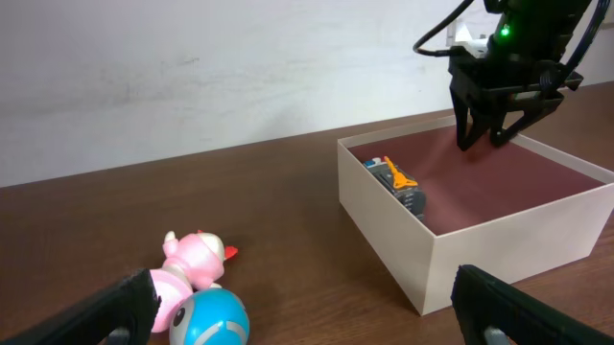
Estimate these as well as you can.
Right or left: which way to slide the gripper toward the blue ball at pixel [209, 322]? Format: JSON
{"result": "left"}
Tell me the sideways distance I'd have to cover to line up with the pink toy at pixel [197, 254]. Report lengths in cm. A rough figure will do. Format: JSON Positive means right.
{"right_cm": -11}
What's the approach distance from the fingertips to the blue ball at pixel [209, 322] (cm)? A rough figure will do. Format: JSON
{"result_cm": 8}
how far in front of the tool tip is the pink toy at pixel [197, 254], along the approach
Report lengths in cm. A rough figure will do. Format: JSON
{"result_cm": 17}
